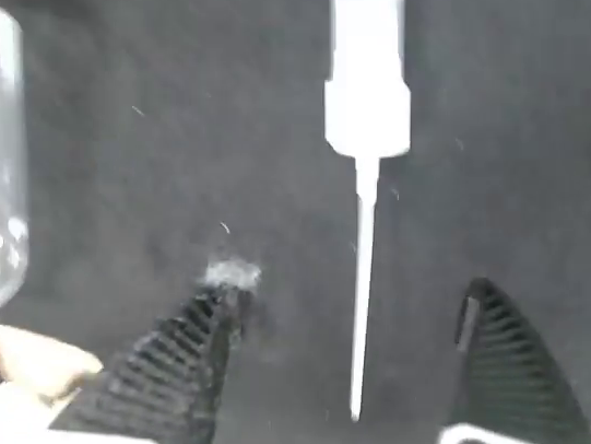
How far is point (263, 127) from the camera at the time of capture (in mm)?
164

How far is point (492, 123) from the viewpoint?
160 mm

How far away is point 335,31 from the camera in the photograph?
0.147m

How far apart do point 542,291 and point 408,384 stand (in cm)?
6.6

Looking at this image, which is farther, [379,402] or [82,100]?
[379,402]

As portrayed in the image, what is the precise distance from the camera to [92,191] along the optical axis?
0.577ft

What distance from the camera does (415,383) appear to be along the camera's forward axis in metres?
0.210

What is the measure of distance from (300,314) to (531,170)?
98 mm

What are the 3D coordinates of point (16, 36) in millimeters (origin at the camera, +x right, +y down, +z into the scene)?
(-86, -57, 153)

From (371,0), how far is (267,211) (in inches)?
2.99

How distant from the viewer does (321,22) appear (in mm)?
149

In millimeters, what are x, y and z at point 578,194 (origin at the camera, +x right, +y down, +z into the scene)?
(96, -9, 170)

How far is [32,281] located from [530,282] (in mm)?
190

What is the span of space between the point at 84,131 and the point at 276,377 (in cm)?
12.3

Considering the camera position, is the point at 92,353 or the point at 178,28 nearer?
the point at 178,28

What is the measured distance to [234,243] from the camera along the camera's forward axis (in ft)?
0.601

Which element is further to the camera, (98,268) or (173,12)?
(98,268)

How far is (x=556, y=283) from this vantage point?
186 mm

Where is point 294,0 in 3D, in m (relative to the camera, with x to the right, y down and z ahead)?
(0.000, -0.065, 0.146)

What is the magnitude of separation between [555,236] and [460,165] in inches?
1.78

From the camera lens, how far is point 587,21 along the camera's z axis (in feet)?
0.479
